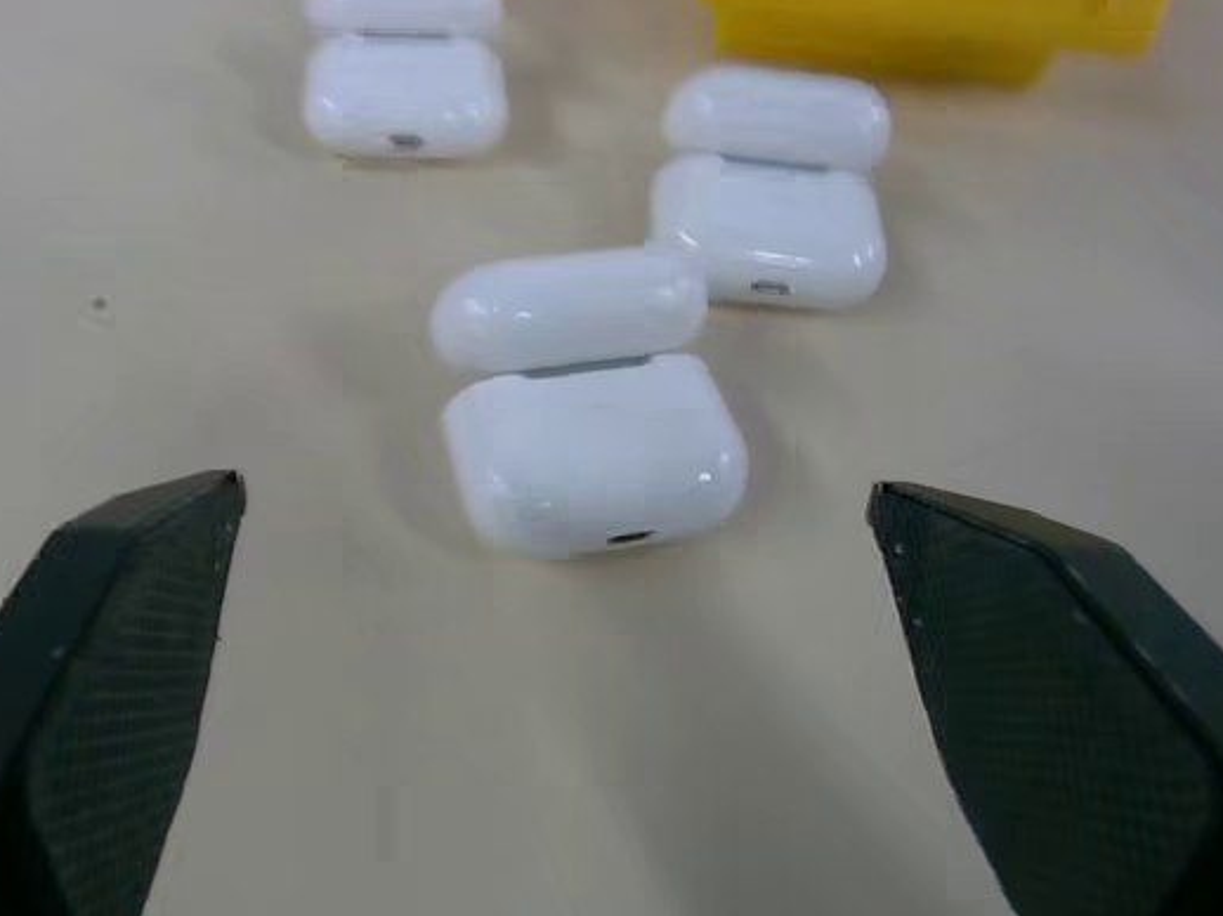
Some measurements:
Q: Compute the real length of the white case at (789, 263). Round it.
A: Approx. 5 cm.
Q: Please tell me the depth of the white case at (789, 263) as seen from the camera. Round it.
A: Approx. 20 cm.
